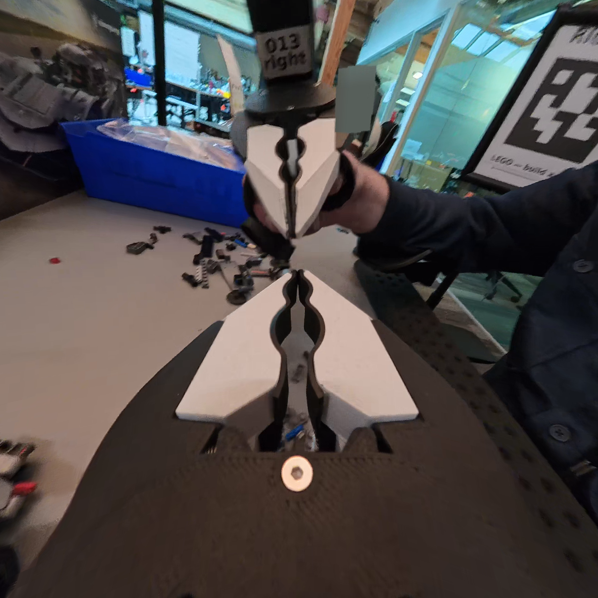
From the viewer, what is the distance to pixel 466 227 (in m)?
0.33

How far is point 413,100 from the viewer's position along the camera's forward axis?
3.58m

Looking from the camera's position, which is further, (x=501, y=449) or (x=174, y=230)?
(x=174, y=230)

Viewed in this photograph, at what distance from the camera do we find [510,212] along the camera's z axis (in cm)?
31.0

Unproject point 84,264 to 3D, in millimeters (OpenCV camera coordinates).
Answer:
(-247, -40, 290)

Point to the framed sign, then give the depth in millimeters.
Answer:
(534, 105), 532 millimeters

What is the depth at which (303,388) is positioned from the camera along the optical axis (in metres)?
0.24

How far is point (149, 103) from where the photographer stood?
346.3cm

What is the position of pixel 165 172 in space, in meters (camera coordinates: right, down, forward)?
(-0.212, -0.202, 0.401)

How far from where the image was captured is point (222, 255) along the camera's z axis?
0.35 meters

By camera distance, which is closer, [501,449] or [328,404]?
[328,404]

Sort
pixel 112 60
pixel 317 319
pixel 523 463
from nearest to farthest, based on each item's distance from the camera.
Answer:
pixel 317 319 → pixel 523 463 → pixel 112 60

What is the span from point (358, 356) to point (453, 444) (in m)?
0.03

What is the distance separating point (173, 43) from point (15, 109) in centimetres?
576.1

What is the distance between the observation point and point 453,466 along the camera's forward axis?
54mm

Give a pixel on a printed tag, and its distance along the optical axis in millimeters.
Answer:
(285,56), 188 millimeters

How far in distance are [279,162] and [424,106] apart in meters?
5.00

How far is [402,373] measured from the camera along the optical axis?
0.07m

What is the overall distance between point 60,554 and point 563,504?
0.31 meters
